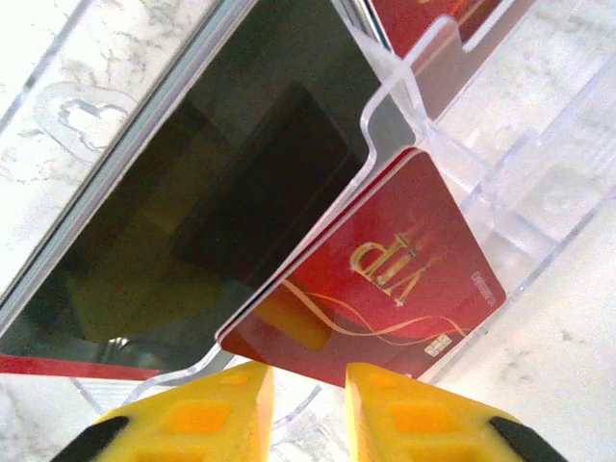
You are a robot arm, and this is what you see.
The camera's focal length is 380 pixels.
* **TCP correction for the red credit card near (398, 283):** Right 2.0 cm; up 2.6 cm.
